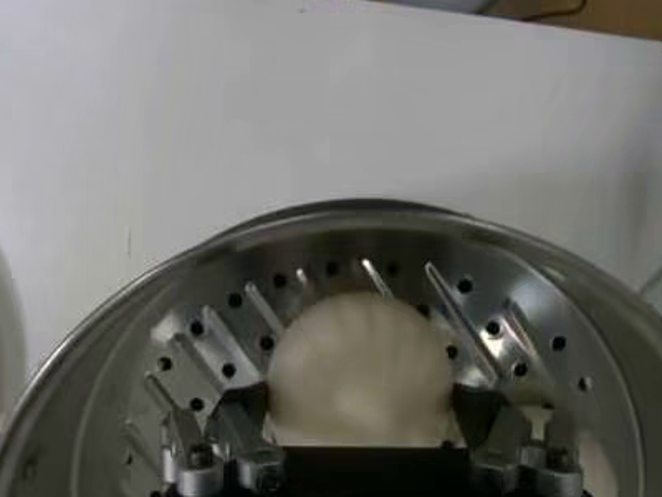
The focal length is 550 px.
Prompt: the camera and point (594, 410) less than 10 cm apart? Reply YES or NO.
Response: NO

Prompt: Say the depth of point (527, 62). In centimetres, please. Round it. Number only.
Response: 40

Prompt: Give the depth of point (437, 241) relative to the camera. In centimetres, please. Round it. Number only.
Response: 25

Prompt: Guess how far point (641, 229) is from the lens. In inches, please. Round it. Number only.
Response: 16

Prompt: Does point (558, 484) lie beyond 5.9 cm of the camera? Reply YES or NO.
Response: YES

